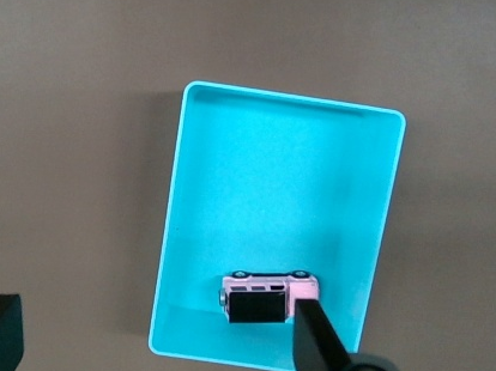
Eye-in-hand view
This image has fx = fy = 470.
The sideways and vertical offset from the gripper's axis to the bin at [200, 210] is 1.0 inches right and 3.3 inches down.
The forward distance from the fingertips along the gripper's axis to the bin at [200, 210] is 17.2 inches.
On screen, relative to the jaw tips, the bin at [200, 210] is higher.
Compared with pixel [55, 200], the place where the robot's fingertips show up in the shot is lower.
